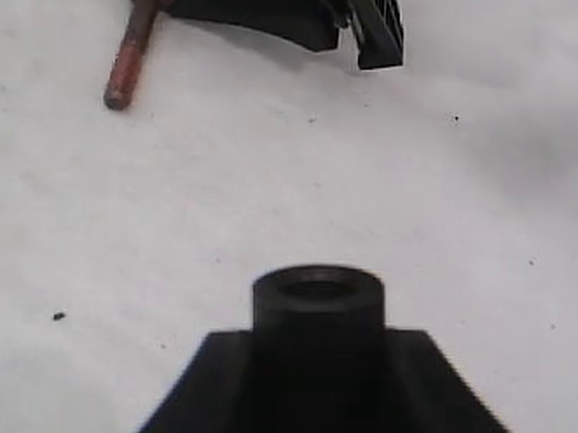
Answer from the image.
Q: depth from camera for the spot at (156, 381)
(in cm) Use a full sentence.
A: The spot at (156, 381) lies at roughly 24.9 cm from the camera.
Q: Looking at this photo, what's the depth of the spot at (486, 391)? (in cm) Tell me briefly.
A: The spot at (486, 391) is at a depth of 29.5 cm.
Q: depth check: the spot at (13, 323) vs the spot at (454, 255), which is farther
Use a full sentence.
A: From the camera's viewpoint, the farther of the spot at (13, 323) and the spot at (454, 255) is the spot at (454, 255).
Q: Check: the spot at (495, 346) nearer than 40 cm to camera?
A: Yep.
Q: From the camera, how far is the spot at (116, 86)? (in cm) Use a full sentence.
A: The spot at (116, 86) has a depth from the camera of 30.3 cm.
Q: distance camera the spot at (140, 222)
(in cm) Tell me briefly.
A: The depth at the spot at (140, 222) is 28.0 cm.
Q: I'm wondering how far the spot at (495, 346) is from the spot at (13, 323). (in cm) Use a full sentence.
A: Going straight from the spot at (13, 323) to the spot at (495, 346) covers 16.4 cm.
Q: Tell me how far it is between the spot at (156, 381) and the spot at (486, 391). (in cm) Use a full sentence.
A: Measured in 3D, the distance from the spot at (156, 381) to the spot at (486, 391) is 11.5 cm.
